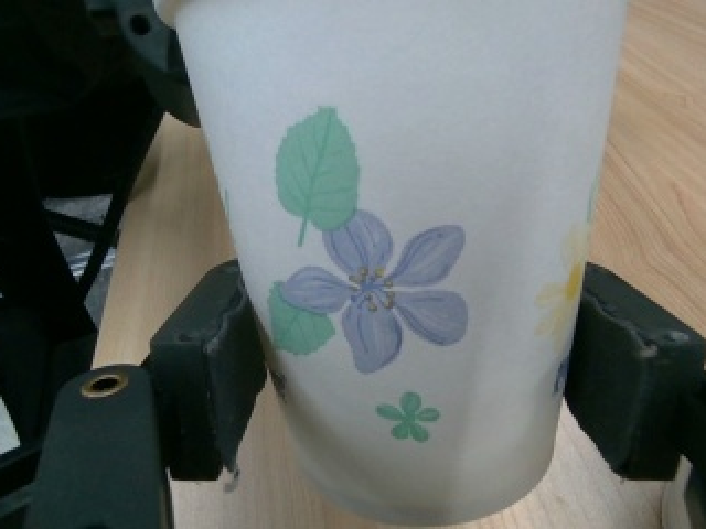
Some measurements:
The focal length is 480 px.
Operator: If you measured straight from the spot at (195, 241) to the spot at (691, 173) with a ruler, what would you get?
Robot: 31.5 cm
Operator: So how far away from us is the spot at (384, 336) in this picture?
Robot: 6.8 cm
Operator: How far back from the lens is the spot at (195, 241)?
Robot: 32.2 cm
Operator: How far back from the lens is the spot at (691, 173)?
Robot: 28.3 cm
